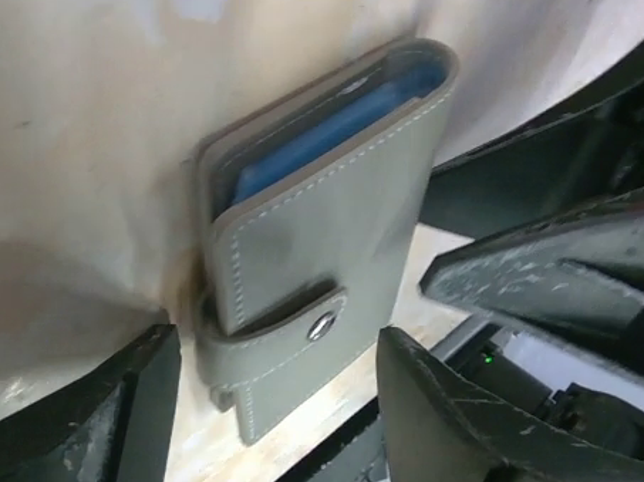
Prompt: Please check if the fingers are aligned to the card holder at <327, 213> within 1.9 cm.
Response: no

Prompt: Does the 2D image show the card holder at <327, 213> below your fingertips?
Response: no

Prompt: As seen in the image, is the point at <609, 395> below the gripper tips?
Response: yes

